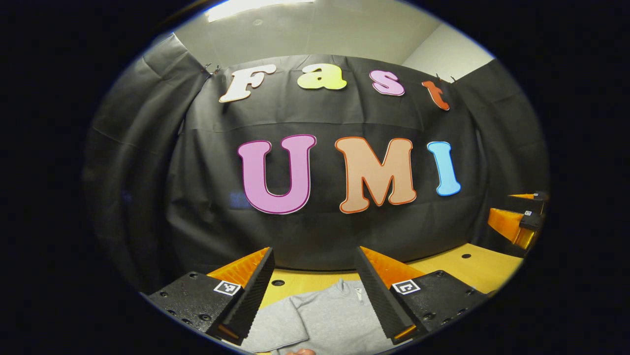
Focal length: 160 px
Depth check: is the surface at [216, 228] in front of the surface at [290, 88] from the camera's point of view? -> yep
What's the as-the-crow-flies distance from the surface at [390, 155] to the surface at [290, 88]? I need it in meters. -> 0.606 m
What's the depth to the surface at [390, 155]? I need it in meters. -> 0.582 m
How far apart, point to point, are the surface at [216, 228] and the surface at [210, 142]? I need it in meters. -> 0.453 m
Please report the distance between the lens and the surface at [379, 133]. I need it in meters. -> 0.604 m
